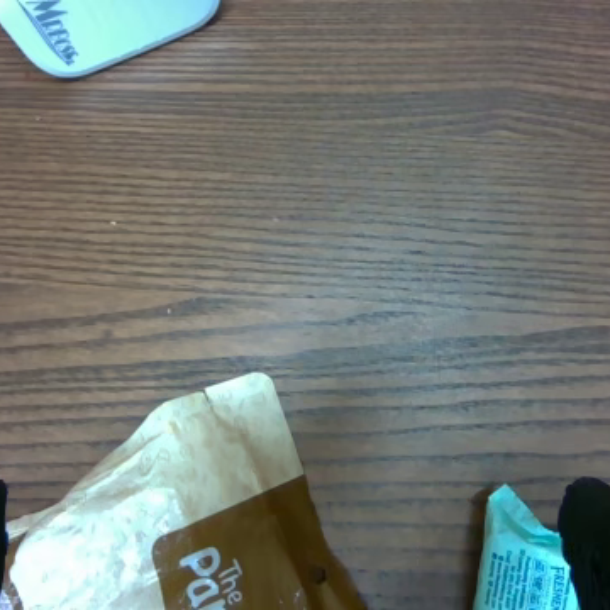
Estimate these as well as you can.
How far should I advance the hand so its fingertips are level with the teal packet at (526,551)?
About 6 cm.

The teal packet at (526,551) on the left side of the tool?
no

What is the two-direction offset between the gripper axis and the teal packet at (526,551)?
7 cm to the right / 8 cm down.

